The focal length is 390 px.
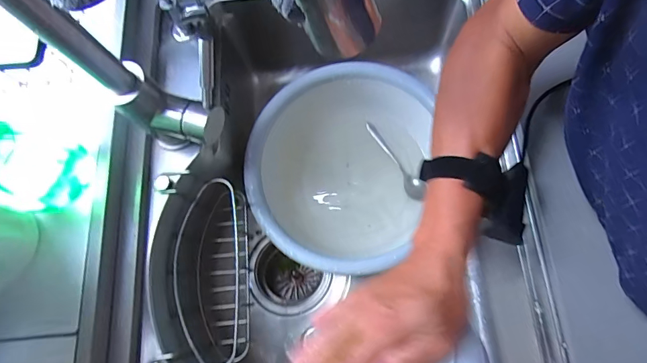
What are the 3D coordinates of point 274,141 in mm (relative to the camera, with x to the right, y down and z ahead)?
(-79, -64, 640)

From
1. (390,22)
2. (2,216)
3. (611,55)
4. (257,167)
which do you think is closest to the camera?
(611,55)

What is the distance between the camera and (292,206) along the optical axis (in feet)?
2.157

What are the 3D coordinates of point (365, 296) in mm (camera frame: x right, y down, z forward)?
(37, 101, 348)

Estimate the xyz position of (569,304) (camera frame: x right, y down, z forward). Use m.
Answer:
(0.260, 0.130, 0.407)

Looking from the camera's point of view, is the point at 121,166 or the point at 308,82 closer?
the point at 121,166

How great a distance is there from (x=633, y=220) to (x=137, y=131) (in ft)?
1.649

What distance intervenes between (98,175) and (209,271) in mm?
197

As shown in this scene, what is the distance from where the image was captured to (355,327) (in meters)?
0.336

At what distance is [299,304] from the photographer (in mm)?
651

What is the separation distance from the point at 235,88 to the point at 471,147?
0.493 metres

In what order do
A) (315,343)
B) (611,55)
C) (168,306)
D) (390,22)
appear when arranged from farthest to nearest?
(390,22) → (168,306) → (315,343) → (611,55)

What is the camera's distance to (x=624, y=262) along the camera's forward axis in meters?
0.344

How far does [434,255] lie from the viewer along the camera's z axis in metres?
0.342

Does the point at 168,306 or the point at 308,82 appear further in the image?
the point at 308,82

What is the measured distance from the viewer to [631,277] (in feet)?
1.101

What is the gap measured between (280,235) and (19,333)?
292mm

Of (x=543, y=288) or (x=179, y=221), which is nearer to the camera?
(x=543, y=288)

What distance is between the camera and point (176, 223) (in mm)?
542

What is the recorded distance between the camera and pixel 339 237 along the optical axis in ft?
2.112

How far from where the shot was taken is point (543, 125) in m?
0.445

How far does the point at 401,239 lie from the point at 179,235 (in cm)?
33.0

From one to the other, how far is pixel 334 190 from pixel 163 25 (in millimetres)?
354
